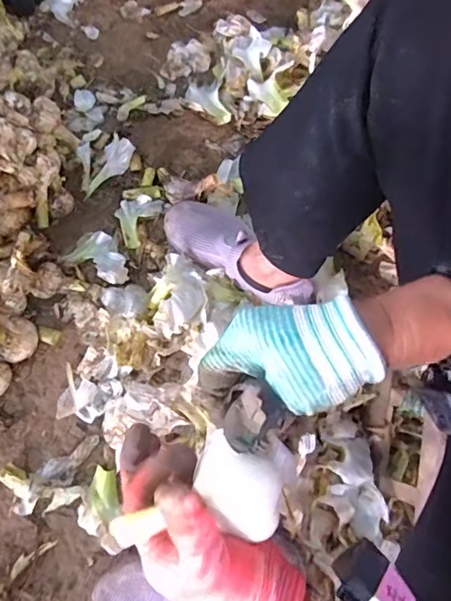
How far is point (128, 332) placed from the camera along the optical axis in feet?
1.92

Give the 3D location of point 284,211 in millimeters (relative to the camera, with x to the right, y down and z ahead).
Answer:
(60, -100, 502)

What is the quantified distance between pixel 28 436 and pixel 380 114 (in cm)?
54.2

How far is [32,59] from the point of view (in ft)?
2.31

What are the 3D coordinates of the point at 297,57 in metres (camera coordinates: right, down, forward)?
(0.107, -0.384, 0.704)

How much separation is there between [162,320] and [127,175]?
0.26 meters

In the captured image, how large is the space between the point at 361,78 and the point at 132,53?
0.56 m

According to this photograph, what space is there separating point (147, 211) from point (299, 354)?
468 millimetres

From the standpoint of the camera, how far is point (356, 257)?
2.247ft

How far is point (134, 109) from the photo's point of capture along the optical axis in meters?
0.73

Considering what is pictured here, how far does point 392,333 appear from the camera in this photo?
0.851 ft

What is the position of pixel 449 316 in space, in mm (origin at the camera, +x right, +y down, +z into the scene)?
(116, 6, 259)

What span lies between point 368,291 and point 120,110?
0.48m

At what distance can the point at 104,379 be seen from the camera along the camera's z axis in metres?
0.59

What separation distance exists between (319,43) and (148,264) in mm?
442

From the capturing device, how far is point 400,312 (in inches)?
10.26

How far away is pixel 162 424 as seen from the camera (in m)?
0.56

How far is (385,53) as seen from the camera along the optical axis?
34.4cm
